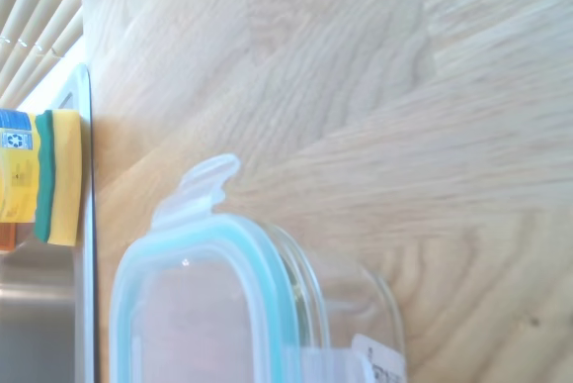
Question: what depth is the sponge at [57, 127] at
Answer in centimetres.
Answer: Roughly 45.8 cm.

